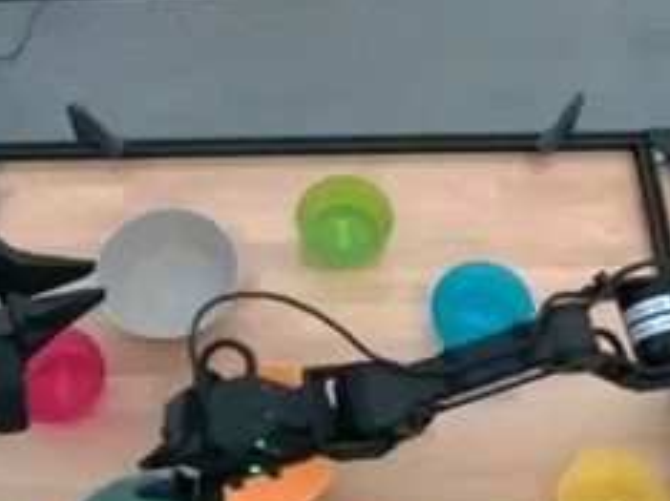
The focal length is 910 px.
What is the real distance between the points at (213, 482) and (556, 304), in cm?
35.0
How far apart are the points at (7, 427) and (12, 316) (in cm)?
7.4
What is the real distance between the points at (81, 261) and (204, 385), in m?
0.26
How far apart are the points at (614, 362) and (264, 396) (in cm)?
27.7
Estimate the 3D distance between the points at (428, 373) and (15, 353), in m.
0.34
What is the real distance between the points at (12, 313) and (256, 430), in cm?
22.4
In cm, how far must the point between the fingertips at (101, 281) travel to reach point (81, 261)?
2.1
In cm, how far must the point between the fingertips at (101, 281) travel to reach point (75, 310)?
3.4
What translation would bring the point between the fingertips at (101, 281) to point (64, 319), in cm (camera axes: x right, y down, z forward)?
-2.0, 2.6, -2.7
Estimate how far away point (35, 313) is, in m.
0.62
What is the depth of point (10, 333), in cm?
60.1
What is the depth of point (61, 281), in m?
0.68
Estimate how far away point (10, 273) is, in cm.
65.4
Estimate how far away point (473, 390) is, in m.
0.75
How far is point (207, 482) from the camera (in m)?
0.84
